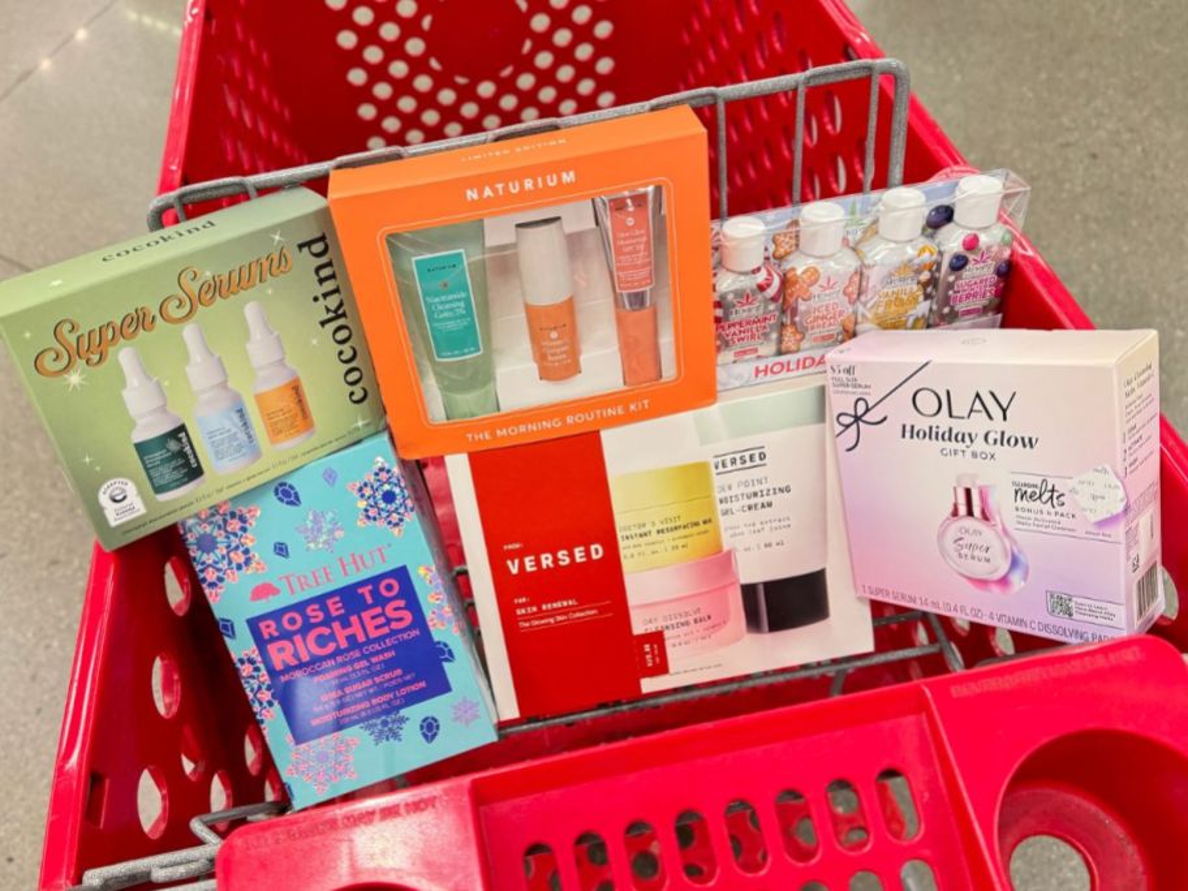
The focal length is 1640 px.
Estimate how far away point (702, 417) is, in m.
0.764
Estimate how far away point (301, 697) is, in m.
0.784
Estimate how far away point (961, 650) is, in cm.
89.7
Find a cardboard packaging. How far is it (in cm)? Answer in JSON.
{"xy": [661, 555], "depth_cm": 79.5}
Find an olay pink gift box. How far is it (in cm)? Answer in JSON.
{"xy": [1004, 476], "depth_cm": 72.6}
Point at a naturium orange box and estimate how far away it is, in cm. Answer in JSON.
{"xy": [536, 282], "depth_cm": 71.5}
